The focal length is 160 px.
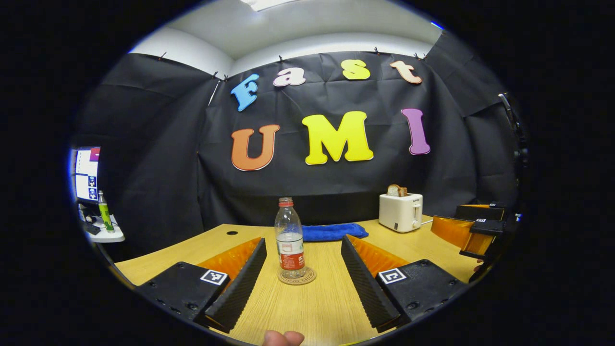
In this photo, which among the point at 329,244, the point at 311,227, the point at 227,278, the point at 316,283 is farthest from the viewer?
the point at 311,227

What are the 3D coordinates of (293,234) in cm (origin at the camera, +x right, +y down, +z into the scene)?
(-2.5, 12.9, 26.8)

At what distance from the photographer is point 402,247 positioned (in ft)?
1.144

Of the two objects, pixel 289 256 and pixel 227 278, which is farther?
pixel 289 256

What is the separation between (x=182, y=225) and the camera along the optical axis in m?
0.564

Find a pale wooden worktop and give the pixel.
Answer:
(331, 307)

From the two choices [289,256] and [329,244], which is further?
[329,244]

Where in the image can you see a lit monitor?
(87, 174)

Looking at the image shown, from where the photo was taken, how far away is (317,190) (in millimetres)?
668

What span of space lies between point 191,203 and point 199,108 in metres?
0.706

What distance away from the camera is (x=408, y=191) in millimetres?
627

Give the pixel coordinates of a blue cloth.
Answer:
[333,231]

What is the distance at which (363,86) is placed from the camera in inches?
27.74

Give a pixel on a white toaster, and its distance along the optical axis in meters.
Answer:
(400,212), 0.460 meters

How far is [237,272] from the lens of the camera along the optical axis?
0.251ft

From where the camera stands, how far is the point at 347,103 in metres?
0.707

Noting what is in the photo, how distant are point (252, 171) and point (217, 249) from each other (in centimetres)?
44.8

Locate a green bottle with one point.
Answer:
[104, 211]

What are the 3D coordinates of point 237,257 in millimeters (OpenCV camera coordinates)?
(-56, 75, 96)

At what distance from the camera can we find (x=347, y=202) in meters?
0.660

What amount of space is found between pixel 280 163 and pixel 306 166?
0.409 ft

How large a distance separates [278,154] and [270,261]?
20.89 inches
